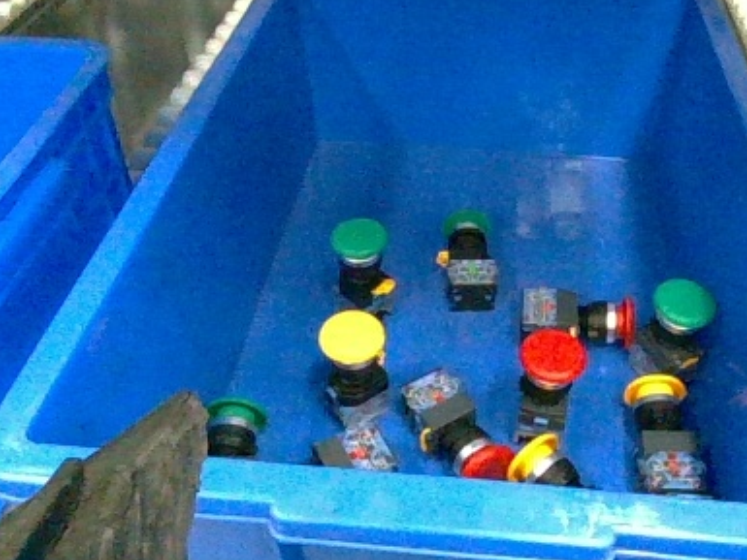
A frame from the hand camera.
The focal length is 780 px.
Input: Compute the depth of the red cap seen at (553, 355) in camera coordinates. Use inches. Format: JSON
Output: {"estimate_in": 18.6}
Input: Compute the depth of the blue bin seen at (588, 109) in camera coordinates. Use inches. Format: JSON
Output: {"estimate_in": 27.4}
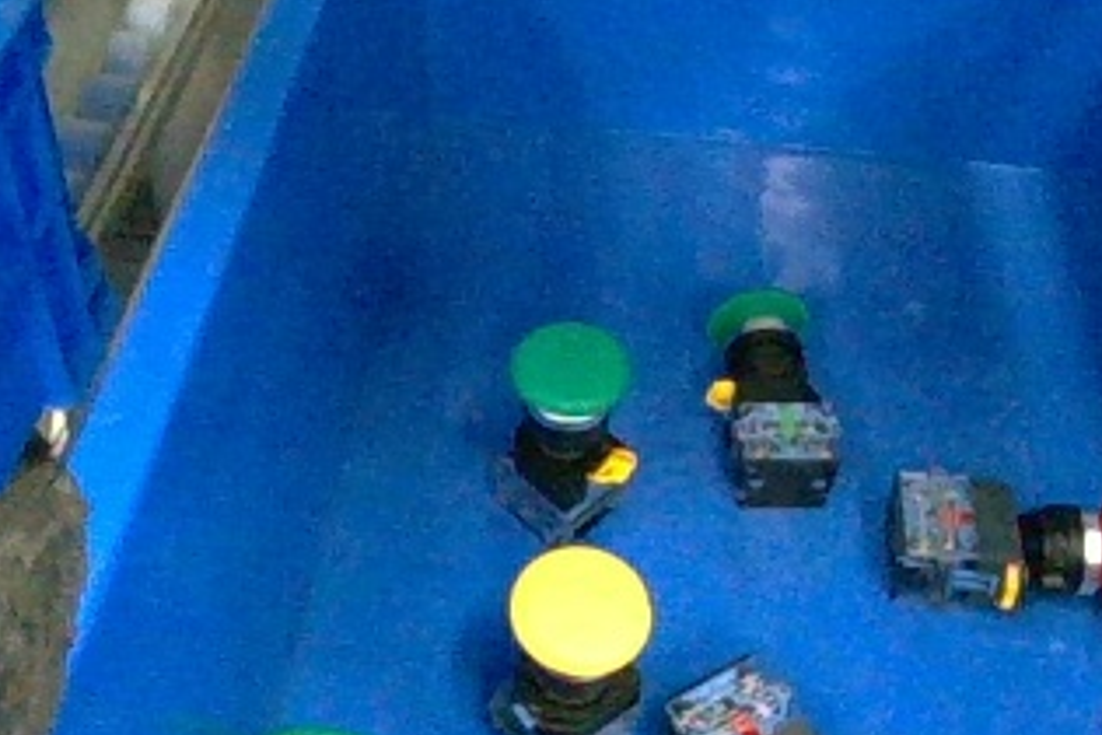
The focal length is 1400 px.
Input: Compute the depth of the yellow button seen at (578, 607) in camera coordinates. Use inches. Format: JSON
Output: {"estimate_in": 16.1}
